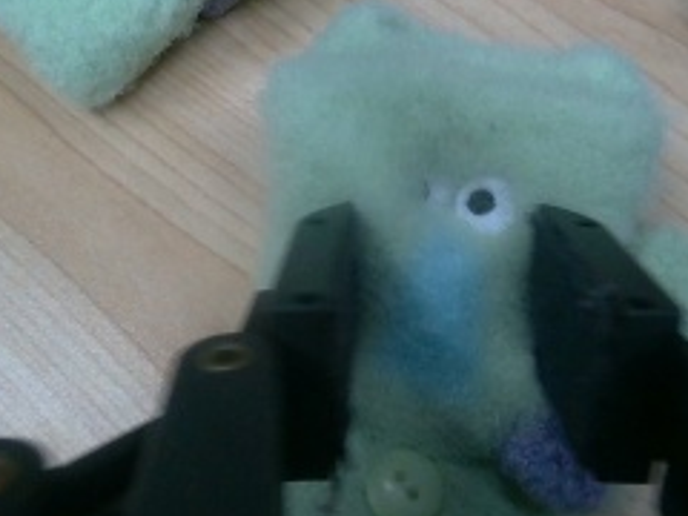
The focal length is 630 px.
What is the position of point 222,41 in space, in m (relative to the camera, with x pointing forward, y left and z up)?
(0.140, 0.027, 0.049)

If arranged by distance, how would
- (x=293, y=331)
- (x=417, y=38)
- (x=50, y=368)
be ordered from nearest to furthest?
(x=293, y=331) → (x=417, y=38) → (x=50, y=368)

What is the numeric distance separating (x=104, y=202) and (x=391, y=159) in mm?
67

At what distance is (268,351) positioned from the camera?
0.230ft

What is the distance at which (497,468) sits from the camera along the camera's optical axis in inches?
3.43

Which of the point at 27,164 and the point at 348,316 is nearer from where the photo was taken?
the point at 348,316

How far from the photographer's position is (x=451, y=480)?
8.7cm

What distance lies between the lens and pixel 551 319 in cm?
8.1

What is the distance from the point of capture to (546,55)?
95mm

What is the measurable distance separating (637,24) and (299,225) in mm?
101

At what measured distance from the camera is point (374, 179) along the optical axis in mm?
90

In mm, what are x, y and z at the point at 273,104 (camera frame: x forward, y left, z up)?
(94, 10, 23)

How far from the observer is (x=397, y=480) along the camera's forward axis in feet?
0.28

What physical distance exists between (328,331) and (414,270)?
0.02 metres

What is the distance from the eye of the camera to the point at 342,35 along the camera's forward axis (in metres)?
0.10

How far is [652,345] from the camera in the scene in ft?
0.22

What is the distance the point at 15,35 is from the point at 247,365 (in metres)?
0.09

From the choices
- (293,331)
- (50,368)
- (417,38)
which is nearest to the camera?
(293,331)

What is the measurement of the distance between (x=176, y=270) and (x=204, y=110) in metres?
0.04

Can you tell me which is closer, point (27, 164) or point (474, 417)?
point (474, 417)

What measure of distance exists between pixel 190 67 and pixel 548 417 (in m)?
0.10

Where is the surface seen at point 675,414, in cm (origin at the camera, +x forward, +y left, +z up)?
(6.6, -3.6, -1.7)

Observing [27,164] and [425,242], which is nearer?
[425,242]
